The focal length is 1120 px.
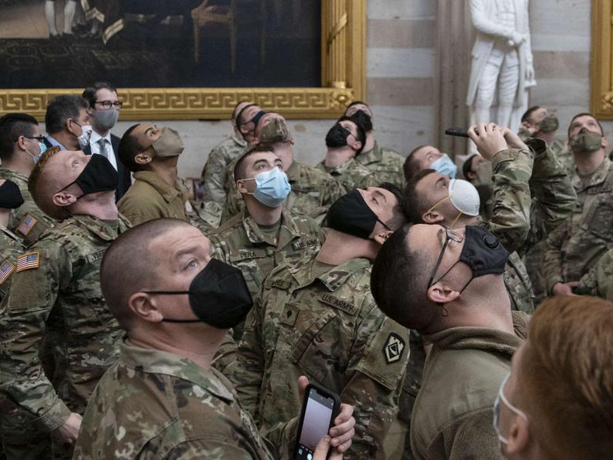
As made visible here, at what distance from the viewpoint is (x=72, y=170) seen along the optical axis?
487 centimetres

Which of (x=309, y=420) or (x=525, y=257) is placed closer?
(x=309, y=420)

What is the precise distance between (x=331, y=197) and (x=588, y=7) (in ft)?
20.0

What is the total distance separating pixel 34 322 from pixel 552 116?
6.10 meters

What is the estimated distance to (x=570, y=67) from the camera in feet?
40.7

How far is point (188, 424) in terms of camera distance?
2400mm

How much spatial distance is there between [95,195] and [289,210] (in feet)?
4.89

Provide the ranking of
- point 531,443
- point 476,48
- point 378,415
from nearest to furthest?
point 531,443, point 378,415, point 476,48

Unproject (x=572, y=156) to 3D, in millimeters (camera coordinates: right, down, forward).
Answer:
(2046, -572, 8487)

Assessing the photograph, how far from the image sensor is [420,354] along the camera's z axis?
6662 millimetres

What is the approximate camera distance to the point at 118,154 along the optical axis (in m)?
7.93

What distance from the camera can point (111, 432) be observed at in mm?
2451

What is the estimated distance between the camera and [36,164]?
518 cm

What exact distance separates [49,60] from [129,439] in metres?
9.60

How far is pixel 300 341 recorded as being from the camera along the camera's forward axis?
376 centimetres

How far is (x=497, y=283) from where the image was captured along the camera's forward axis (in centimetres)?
276

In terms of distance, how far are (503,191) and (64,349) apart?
6.50 ft

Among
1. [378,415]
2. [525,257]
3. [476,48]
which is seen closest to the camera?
[378,415]

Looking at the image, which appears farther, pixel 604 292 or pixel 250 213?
pixel 250 213

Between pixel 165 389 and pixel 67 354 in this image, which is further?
pixel 67 354

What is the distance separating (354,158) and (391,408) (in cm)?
482

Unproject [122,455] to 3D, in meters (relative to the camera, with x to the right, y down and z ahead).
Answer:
(-0.37, 0.47, 2.40)

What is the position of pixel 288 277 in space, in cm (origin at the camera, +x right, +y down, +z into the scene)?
(-6, 17, 400)
